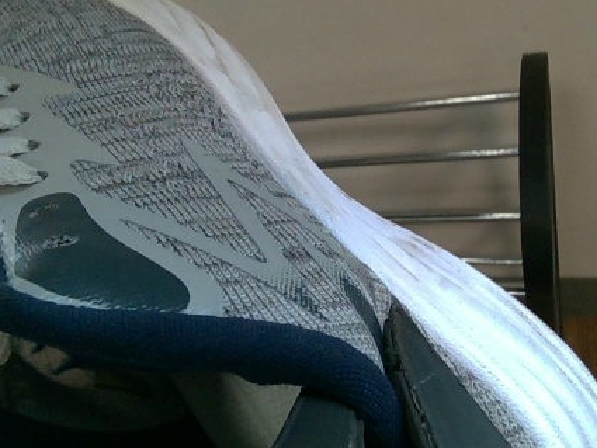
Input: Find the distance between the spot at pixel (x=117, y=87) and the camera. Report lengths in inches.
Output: 5.3 in.
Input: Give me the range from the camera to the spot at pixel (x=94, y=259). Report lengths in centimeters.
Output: 8.2 cm.
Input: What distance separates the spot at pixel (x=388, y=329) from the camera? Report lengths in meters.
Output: 0.084 m.
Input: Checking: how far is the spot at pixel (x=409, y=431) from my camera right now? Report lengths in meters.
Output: 0.072 m.
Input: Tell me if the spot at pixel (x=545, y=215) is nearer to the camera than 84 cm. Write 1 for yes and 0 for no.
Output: 1
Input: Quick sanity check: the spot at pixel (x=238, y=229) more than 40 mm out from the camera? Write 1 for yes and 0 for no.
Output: 1
